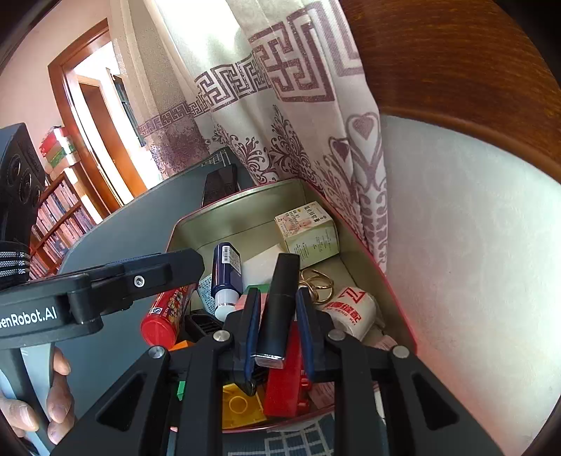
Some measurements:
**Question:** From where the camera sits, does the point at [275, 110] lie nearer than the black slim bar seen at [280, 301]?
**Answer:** No

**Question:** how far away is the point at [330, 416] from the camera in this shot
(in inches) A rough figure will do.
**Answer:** About 3 inches

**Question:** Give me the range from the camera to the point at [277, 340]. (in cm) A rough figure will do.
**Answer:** About 10 centimetres

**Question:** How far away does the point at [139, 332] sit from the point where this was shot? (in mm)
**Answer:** About 223 millimetres

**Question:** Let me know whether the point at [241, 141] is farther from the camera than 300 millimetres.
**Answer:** No

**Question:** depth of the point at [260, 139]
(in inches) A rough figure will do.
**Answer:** About 9 inches

